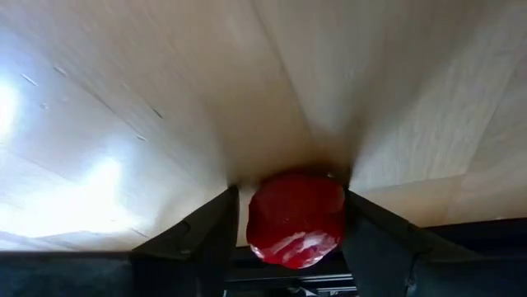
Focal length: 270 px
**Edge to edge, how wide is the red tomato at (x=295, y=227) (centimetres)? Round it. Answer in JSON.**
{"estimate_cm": 3}

